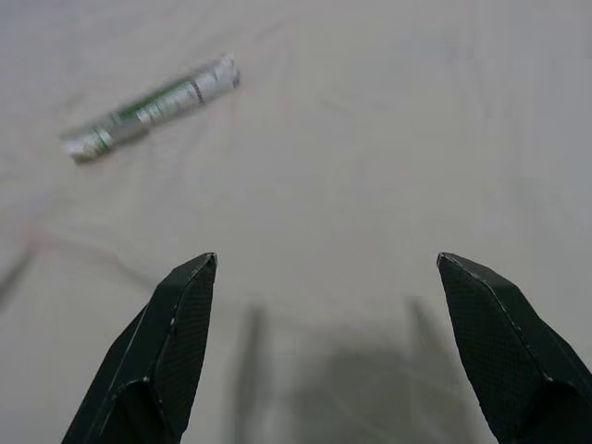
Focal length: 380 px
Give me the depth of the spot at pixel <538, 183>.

It's about 8 inches away.

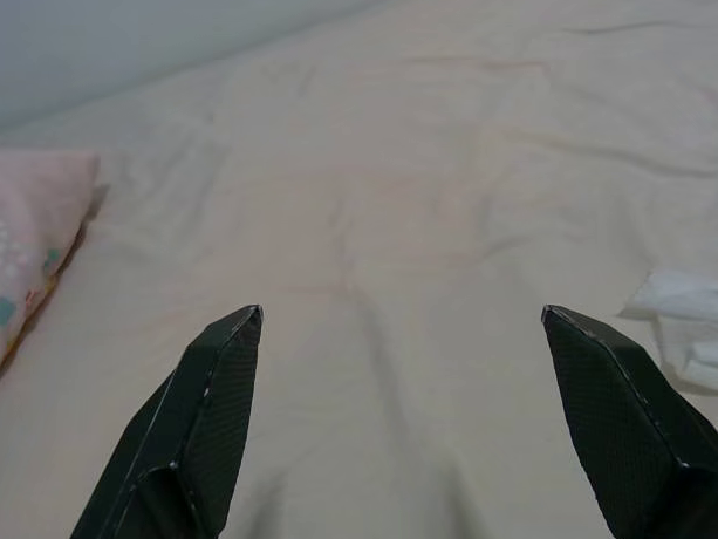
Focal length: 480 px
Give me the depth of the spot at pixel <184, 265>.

It's about 15 inches away.

